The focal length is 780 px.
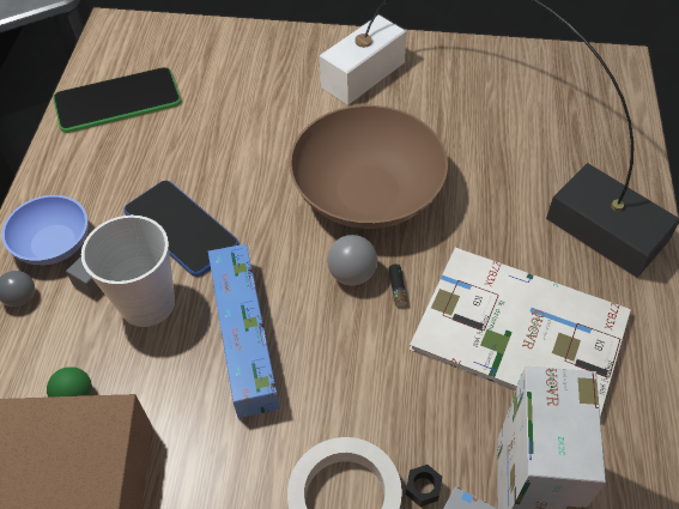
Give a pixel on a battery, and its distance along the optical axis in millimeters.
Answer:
[398,285], 873 millimeters

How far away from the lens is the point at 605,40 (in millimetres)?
2453

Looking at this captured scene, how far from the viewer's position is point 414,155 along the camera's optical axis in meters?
0.978

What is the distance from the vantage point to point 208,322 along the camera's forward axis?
86.7 centimetres

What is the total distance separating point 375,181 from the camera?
977mm

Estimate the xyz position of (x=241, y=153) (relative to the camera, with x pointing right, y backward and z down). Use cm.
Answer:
(-12.6, -101.3, -12.9)

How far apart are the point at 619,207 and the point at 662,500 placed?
12.89 inches

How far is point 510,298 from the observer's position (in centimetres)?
86.3

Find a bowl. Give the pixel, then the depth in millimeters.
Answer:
[46, 230], 941 millimeters

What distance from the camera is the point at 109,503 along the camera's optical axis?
0.678 metres

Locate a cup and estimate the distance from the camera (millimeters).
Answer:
[128, 260], 864 millimeters

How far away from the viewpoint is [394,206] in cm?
95.2

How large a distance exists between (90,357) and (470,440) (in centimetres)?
40.9

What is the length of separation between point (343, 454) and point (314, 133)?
40.8cm

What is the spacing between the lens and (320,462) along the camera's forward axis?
29.53 inches

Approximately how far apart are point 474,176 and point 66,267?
0.503 meters

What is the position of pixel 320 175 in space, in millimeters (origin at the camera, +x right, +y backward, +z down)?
(-24, -973, -98)

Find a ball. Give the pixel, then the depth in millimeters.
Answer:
(352, 260), 849 millimeters
